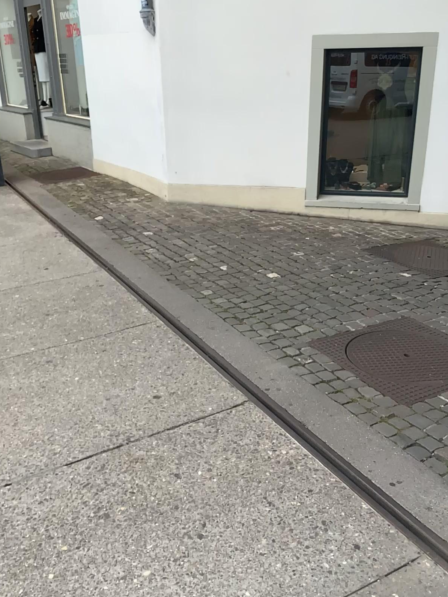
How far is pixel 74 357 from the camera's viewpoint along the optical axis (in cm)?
337

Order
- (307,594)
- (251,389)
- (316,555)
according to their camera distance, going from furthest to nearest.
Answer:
(251,389) → (316,555) → (307,594)

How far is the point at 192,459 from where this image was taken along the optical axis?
2.51 m

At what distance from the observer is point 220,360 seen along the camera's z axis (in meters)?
3.30

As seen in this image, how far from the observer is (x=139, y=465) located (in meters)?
2.49

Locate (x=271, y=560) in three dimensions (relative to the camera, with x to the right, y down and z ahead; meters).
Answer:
(0.16, 0.87, 1.99)

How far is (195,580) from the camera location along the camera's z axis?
1923 millimetres

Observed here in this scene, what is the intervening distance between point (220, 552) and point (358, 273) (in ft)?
9.95

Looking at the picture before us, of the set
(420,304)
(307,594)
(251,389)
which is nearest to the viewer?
(307,594)

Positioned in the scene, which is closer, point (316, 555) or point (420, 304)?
point (316, 555)

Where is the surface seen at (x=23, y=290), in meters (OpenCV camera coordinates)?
(-1.44, -0.06, 4.32)

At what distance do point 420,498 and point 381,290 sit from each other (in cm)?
229

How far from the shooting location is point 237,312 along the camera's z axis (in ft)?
12.8

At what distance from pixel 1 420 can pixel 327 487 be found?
1.55m

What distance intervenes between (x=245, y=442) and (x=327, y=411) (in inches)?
18.0

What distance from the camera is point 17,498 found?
231cm

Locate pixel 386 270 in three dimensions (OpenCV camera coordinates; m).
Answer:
(1.28, -0.22, 4.74)

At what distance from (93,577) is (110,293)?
249 cm

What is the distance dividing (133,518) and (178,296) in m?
2.12

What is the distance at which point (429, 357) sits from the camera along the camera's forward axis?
11.0 feet

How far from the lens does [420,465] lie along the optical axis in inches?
95.6

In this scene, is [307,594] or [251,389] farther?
[251,389]

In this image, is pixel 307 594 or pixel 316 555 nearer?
pixel 307 594
